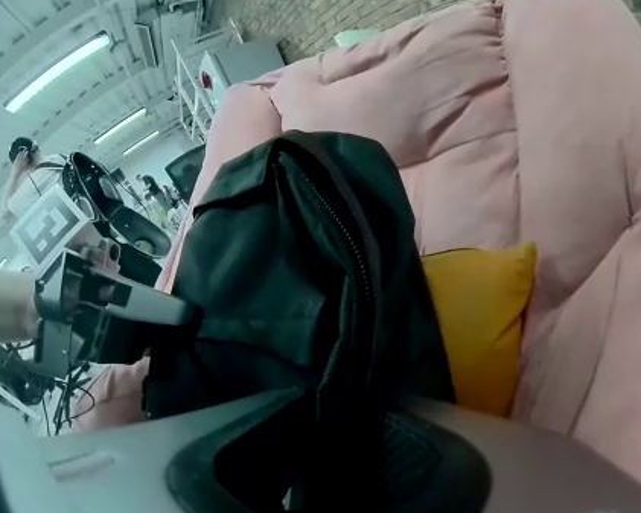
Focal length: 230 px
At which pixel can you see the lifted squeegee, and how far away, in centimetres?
No lifted squeegee in view, so I can't say.
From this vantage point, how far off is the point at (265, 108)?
Depth: 38.2 centimetres.
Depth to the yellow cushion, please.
Roughly 15.0 centimetres from the viewpoint.
